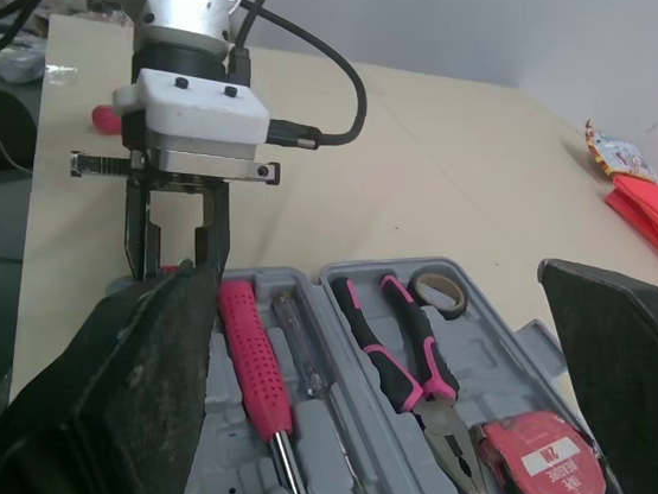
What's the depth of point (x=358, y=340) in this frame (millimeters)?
About 281 millimetres from the camera.
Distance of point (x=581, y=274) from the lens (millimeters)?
Somewhere near 82 millimetres.
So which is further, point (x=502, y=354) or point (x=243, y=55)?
Point (x=502, y=354) is further.
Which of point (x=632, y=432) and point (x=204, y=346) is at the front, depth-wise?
It's point (x=632, y=432).
